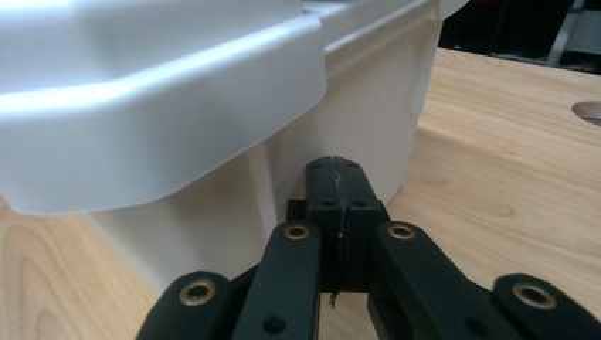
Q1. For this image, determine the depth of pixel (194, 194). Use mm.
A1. 71 millimeters

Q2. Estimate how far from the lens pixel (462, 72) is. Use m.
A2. 0.345 meters

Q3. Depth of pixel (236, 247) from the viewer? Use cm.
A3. 8.8 centimeters

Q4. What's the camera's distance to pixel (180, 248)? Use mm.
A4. 77 millimeters

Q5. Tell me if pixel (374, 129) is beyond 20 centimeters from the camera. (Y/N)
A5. N

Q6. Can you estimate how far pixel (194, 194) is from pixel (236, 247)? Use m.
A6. 0.024 meters

